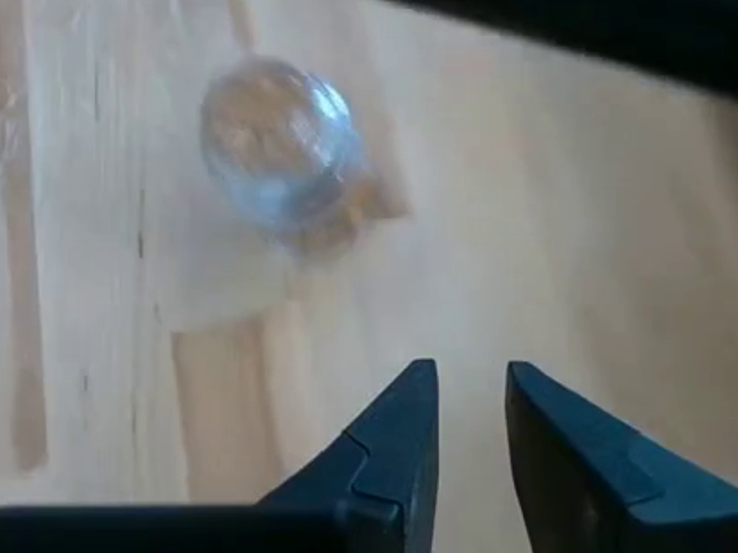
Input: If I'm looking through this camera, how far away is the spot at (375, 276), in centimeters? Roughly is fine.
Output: 19 centimeters
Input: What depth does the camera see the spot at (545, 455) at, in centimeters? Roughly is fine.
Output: 8 centimeters
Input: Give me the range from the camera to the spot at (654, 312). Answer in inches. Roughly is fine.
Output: 7 inches
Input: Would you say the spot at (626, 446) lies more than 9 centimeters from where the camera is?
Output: no
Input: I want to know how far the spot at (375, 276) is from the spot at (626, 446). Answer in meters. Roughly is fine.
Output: 0.13 meters
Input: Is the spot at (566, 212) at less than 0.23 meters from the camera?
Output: yes
